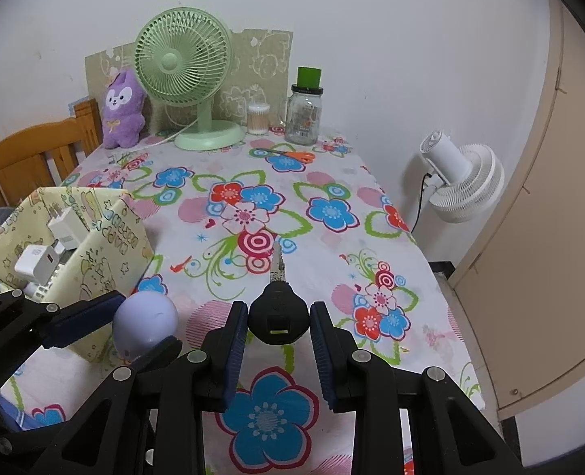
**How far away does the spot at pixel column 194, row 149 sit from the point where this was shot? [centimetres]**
about 50 centimetres

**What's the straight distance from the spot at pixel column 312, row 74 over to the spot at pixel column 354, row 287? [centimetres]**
about 45 centimetres

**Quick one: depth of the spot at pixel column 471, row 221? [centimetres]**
about 99 centimetres

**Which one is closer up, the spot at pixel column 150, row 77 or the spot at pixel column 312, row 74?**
the spot at pixel column 150, row 77

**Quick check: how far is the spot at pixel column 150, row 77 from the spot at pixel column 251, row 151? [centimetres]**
about 27 centimetres

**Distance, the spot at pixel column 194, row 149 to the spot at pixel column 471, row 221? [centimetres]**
about 120 centimetres

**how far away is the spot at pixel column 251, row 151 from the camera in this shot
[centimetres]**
about 51 centimetres

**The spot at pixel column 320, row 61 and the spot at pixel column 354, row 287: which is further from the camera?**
the spot at pixel column 320, row 61

